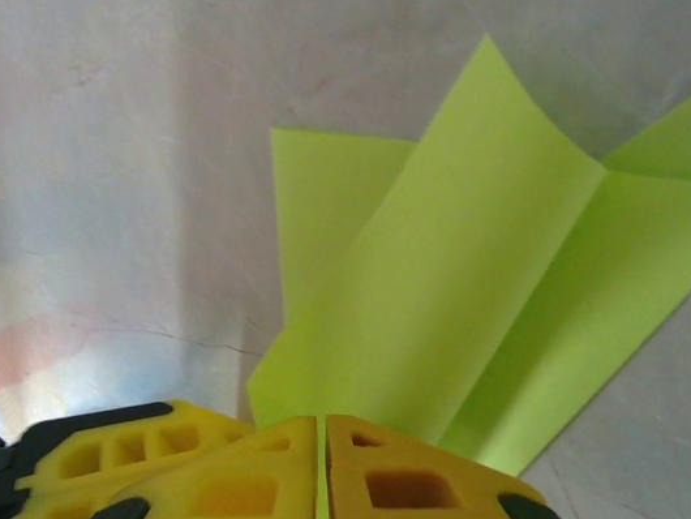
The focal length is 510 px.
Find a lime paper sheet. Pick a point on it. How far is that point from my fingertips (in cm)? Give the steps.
Where the fingertips would meet: pixel (320, 443), depth ≈ 9.3 cm
Lime paper sheet: pixel (479, 271), depth ≈ 8.3 cm
Ahead = object depth - fingertip depth = 8.3 - 9.3 = -1.0 cm
Right of the fingertips ≈ 2.5 cm
Down from the fingertips ≈ -3.2 cm
Straight-line distance = √(ahead² + right² + down²) = √((-1.0)² + 2.5² + (-3.2)²) = 4.2 cm
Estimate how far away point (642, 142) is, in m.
0.065
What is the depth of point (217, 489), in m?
0.072
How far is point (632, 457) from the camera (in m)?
0.078
